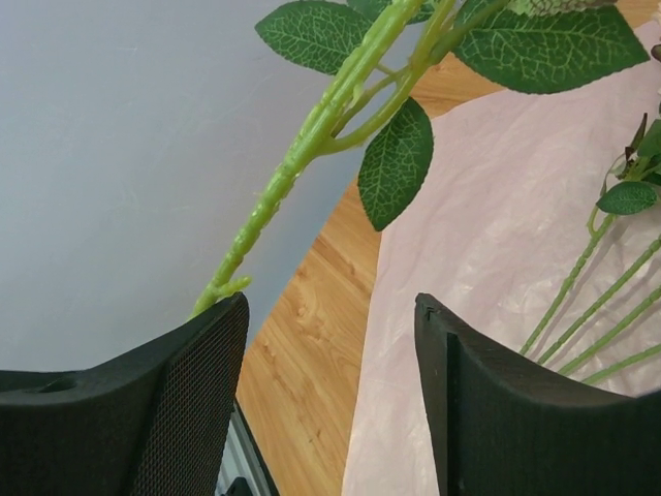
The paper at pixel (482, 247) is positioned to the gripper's right.
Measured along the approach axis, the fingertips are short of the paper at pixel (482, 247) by 0.203m.
